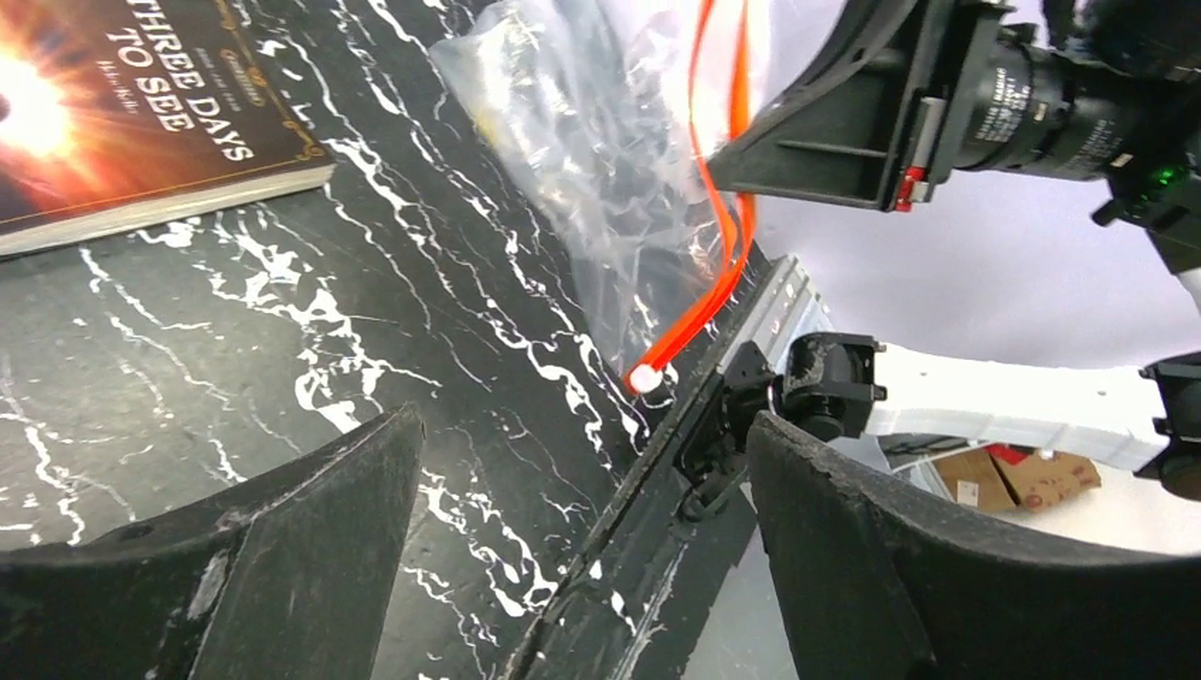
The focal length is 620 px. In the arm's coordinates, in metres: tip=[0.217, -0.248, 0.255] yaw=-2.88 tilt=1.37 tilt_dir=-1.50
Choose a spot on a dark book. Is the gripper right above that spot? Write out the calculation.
Dark book: pixel (152, 131)
Spot straight below the gripper: (269, 522)
Gap right in the picture ~ -0.103 m
Gap up in the picture ~ 0.189 m
Picture right, in the arm's axes = (cos(yaw), sin(yaw)) = (cos(-2.88), sin(-2.88)) = (-0.966, -0.259)
Picture up, in the arm's axes = (-sin(yaw), cos(yaw)) = (0.259, -0.966)
Move = gap right * picture right + gap up * picture up = -0.103 * (-0.966, -0.259) + 0.189 * (0.259, -0.966) = (0.148, -0.156) m
New position = tip + move = (0.217, -0.248) + (0.148, -0.156) = (0.365, -0.404) m
Length of the move = sqrt(0.148**2 + (-0.156)**2) = 0.215 m
Lined up (within 0.02 m)? 0.215 >= 0.02, so no
